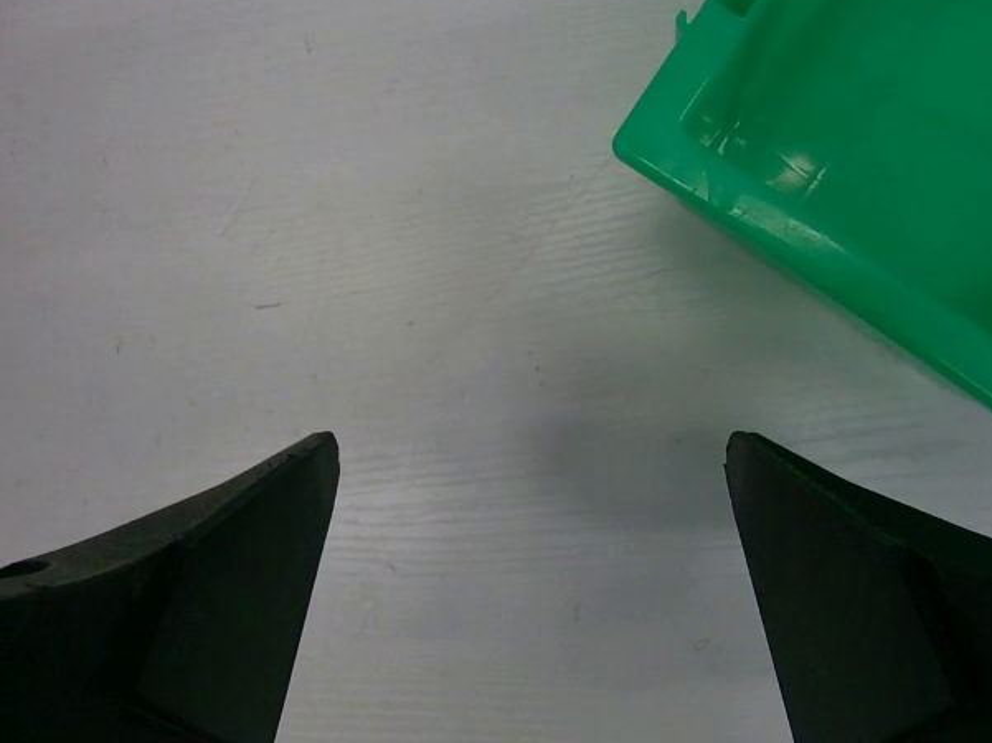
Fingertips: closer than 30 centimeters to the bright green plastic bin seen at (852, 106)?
Yes

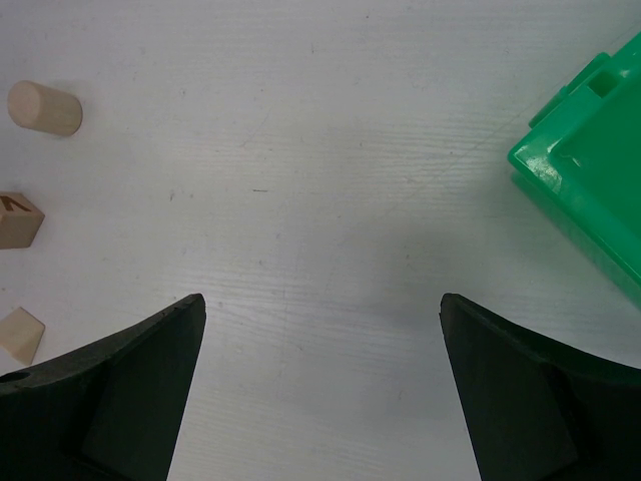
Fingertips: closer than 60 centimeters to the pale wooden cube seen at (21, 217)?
Yes

